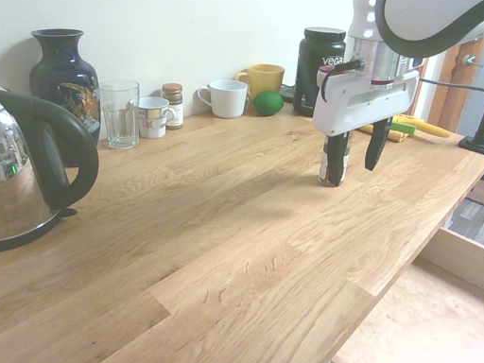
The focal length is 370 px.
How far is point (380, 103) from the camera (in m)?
0.551
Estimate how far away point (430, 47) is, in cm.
36.8
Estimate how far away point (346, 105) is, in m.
0.507
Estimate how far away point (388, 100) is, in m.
0.561
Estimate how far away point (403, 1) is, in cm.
35.9
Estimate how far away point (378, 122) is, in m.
0.599
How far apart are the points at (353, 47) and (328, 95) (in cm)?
7.8
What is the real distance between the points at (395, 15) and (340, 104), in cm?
15.1
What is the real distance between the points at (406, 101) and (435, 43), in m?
0.240
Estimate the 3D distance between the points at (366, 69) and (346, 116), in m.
0.069
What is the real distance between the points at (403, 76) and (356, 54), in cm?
9.0
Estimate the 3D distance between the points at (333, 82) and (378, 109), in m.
0.109
